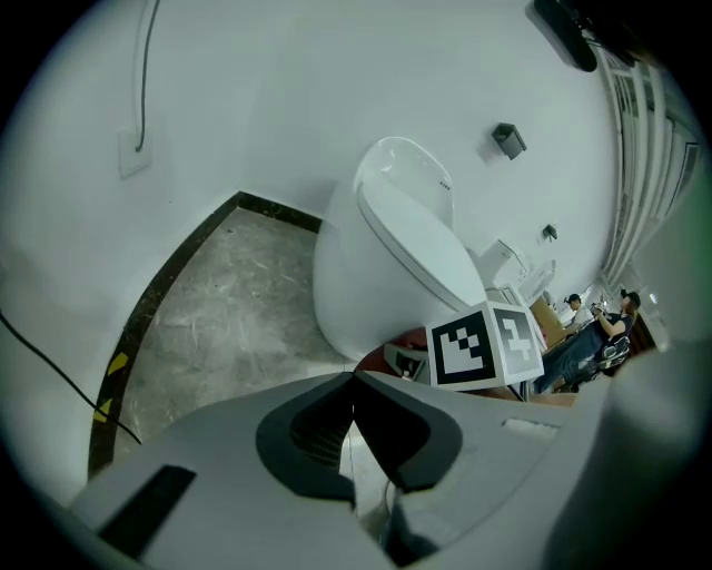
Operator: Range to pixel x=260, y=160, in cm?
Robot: I'd say 62.7 centimeters.
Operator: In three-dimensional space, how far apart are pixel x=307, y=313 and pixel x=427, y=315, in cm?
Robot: That's roughly 43.6 centimeters.
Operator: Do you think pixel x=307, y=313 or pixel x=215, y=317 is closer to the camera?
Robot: The nearer one is pixel x=215, y=317.
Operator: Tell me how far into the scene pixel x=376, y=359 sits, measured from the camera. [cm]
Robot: Depth: 26.5 centimeters.
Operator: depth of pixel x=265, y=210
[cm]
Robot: Estimated at 80.2 centimeters.
